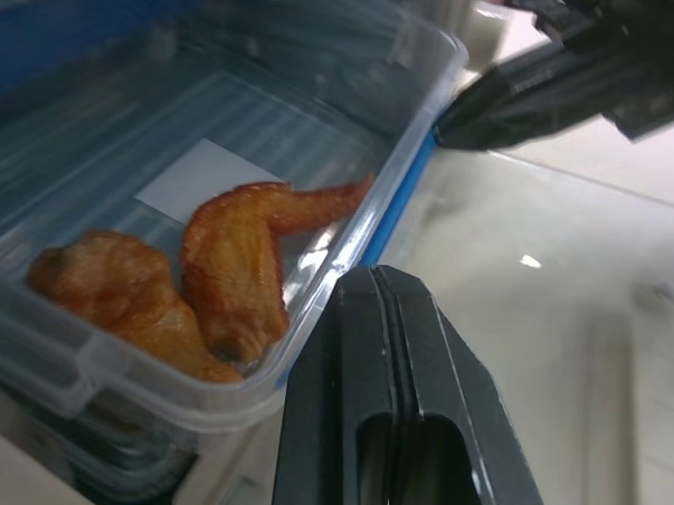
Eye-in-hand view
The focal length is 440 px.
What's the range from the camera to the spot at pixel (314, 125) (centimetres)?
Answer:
24.5
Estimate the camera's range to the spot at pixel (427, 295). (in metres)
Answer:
0.077
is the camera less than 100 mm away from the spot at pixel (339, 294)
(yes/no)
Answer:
Yes
